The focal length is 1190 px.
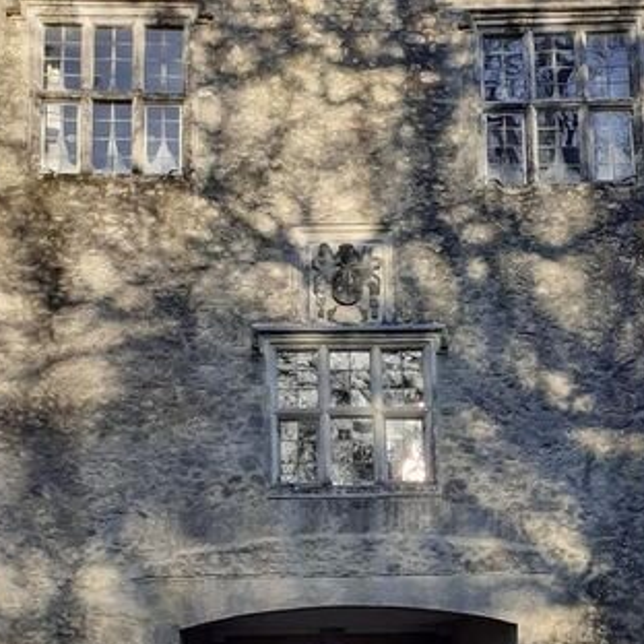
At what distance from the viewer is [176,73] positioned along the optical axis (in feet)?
45.4

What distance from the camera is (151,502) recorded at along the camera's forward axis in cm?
1250

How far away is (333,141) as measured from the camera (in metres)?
13.6

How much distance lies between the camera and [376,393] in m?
13.0

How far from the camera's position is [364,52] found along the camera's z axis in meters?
13.8

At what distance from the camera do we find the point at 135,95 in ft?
45.0

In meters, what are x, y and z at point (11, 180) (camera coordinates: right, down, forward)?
(-3.46, -1.57, 13.40)

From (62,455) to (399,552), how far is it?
12.2ft

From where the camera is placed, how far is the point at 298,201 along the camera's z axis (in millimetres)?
13374

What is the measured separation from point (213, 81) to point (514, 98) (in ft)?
11.4

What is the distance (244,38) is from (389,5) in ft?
5.61

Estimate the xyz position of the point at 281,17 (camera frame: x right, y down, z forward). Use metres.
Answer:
(-0.46, -3.48, 13.87)

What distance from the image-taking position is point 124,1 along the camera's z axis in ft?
45.3

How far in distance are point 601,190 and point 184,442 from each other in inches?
216

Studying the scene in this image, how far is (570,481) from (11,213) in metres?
6.80

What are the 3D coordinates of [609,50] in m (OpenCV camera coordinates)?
(3.37, -3.17, 14.12)

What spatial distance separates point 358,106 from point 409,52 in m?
0.89

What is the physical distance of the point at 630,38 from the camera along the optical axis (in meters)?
14.1
